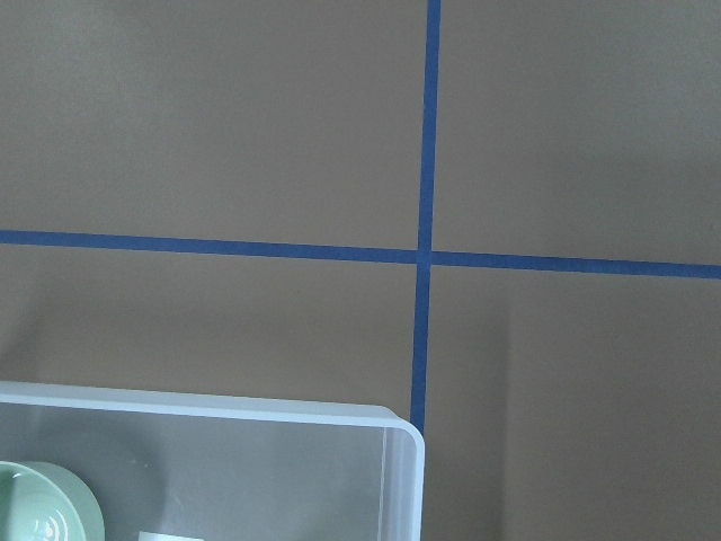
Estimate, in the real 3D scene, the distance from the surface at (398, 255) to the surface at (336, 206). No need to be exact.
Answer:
2 in
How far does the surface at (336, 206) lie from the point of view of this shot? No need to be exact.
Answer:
15 in
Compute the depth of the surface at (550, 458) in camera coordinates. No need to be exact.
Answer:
14 in
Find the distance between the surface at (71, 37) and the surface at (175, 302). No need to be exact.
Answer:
9 in
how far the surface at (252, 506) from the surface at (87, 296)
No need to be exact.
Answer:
7 in
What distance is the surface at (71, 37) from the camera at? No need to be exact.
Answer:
16 in
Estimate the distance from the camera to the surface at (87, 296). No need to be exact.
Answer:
15 in
